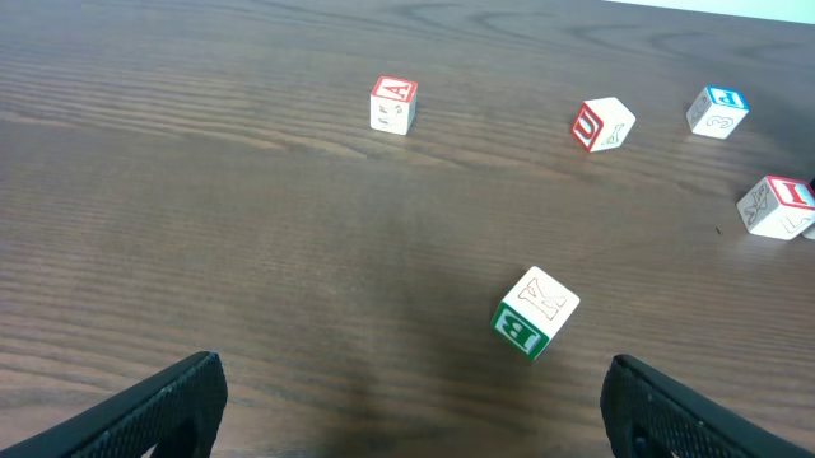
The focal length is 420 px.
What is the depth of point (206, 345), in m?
0.211
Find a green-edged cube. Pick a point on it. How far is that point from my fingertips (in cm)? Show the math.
Where the fingertips would meet: at (406, 375), depth ≈ 9.5 cm
Green-edged cube: at (535, 312), depth ≈ 20.3 cm
Ahead = object depth − fingertip depth = 20.3 − 9.5 = 10.8 cm
Right of the fingertips ≈ 6.3 cm
Down from the fingertips ≈ 0.7 cm
Straight-line distance = √(ahead² + right² + down²) = √(10.8² + 6.3² + 0.7²) = 12.5 cm
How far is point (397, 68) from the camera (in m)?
0.387
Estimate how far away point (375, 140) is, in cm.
32.0
